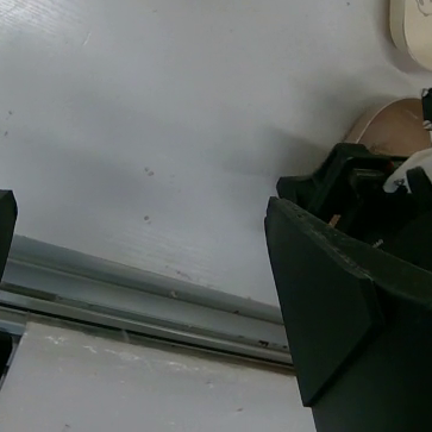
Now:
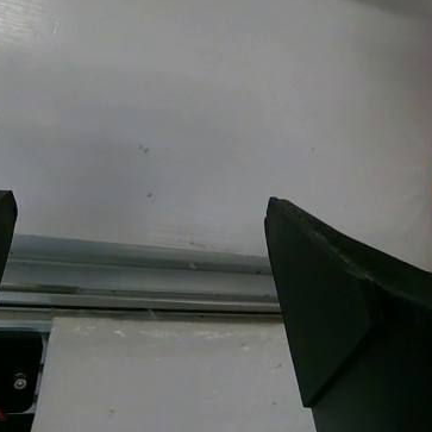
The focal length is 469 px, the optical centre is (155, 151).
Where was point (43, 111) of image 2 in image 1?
[59, 117]
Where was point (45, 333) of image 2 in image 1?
[17, 336]
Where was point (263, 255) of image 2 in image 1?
[244, 296]
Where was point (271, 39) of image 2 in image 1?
[292, 88]
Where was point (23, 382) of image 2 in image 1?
out of view
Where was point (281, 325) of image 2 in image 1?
[249, 369]
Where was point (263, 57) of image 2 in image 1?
[281, 104]
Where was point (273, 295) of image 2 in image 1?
[246, 337]
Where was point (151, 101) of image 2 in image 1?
[165, 127]
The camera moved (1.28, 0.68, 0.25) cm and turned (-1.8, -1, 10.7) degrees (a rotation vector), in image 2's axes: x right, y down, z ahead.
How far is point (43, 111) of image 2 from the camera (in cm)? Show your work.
In image 1: (59, 117)
Lens distortion: small
Corrected for the turn = (59, 117) rotated by (1.8, 1, -10.7) degrees = (61, 120)
Shift in x = 61 - 43 = 18 px
Pixels from centre = 61 - 155 = -94 px
Depth = (focal length * move right - pixels from centre * move ahead) / shift = (469 * 1.28 - (-94) * 0.25) / 18 = (600.32 - (-23.5)) / 18 = 623.82 / 18 = 34.7 cm
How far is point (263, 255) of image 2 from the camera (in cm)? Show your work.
In image 1: (244, 296)
Lens distortion: small
Corrected for the turn = (244, 296) rotated by (1.8, 1, -10.7) degrees = (276, 261)
Shift in x = 276 - 263 = 13 px
Pixels from centre = 276 - 155 = 121 px
Depth = (focal length * move right - pixels from centre * move ahead) / shift = (469 * 1.28 - 121 * 0.25) / 13 = (600.32 - 30.25) / 13 = 570.07 / 13 = 43.9 cm
